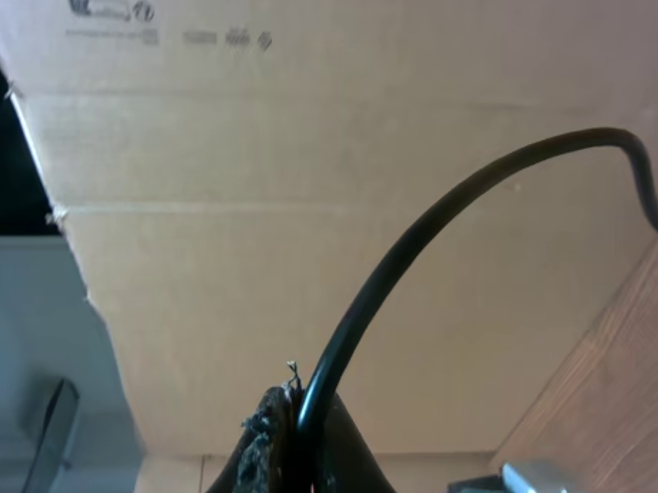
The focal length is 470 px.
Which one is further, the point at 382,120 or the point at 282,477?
the point at 382,120

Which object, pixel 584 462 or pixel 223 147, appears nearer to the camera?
pixel 223 147

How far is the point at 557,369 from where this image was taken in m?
0.833

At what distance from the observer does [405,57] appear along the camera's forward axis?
433mm

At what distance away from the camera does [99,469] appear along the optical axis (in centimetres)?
385.1

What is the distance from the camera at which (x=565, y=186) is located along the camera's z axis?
55.4 centimetres

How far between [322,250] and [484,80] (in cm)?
26.9

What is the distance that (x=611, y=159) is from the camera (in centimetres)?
53.2

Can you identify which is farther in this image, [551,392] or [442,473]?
[442,473]

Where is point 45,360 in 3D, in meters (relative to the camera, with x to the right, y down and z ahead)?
(-2.291, 0.923, 3.648)

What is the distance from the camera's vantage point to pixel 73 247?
553mm

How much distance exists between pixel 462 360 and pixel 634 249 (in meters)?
0.307

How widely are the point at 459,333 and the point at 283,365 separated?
28.6 cm

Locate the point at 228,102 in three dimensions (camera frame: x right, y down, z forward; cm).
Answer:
(-9.8, -14.0, 44.5)

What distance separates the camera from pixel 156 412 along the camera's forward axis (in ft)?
2.758

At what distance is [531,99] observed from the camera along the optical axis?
18.67 inches

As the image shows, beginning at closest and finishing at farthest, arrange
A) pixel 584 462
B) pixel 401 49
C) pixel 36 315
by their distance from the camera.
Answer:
pixel 401 49, pixel 584 462, pixel 36 315

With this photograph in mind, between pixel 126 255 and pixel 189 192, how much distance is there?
0.132 metres

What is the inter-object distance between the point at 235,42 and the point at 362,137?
15.8 centimetres

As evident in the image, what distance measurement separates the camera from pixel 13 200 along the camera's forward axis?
2.647 m

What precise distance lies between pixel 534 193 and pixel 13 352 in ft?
13.471

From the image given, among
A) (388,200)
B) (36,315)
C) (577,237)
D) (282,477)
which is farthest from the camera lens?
(36,315)

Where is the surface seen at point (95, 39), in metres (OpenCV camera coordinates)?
(-0.204, -0.181, 0.392)
